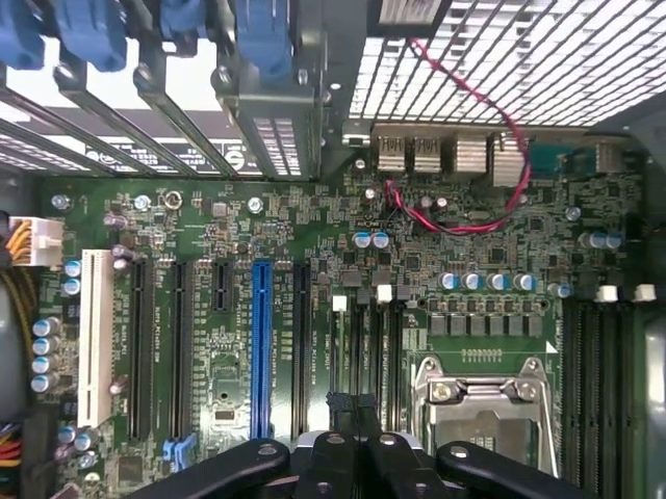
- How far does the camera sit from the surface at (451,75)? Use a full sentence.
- In this image, the depth of the surface at (451,75) is roughly 11.1 cm.
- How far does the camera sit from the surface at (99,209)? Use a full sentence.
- In this image, the depth of the surface at (99,209) is roughly 21.2 cm.
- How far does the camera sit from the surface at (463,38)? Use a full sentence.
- In this image, the depth of the surface at (463,38) is roughly 11.3 cm.
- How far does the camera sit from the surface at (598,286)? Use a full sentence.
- In this image, the depth of the surface at (598,286) is roughly 21.4 cm.
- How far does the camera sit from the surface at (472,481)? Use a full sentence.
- In this image, the depth of the surface at (472,481) is roughly 8.7 cm.
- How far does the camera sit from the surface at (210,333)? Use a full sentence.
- In this image, the depth of the surface at (210,333) is roughly 21.3 cm.
